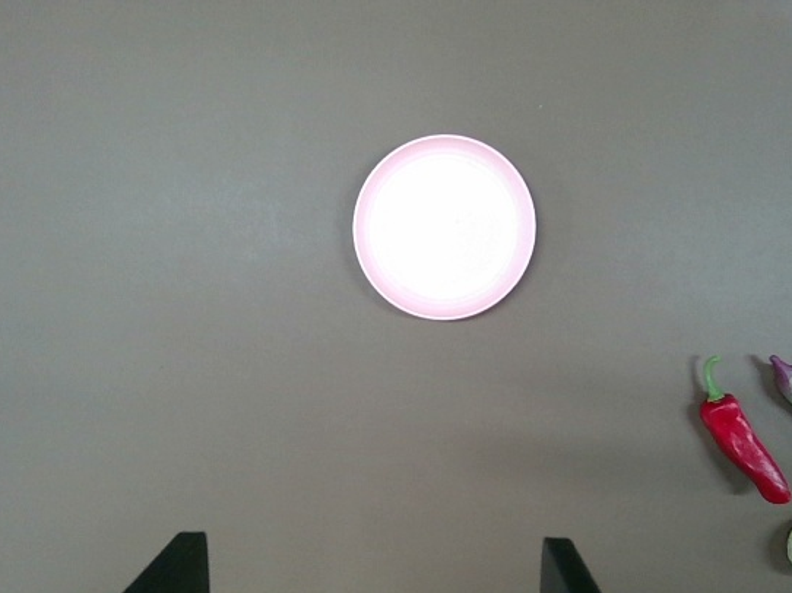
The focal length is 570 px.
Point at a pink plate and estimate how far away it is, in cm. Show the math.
Pixel: (443, 212)
Endpoints: (444, 135), (444, 319)
Size in pixels = 319 − 135 = 184 px
Physical size ≈ 20.0 cm
Distance = focal length × physical size / size in pixels = 570 × 20.0 / 184 = 62.0 cm
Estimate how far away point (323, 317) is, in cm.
65.8
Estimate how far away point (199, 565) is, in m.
0.15
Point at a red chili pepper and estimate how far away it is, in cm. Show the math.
Pixel: (722, 415)
Endpoints: (704, 377), (773, 503)
Size in pixels = √((773 − 704)² + (503 − 377)²) = 144 px
Physical size ≈ 15.9 cm
Distance = focal length × physical size / size in pixels = 570 × 15.9 / 144 = 62.9 cm
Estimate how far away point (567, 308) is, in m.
0.65
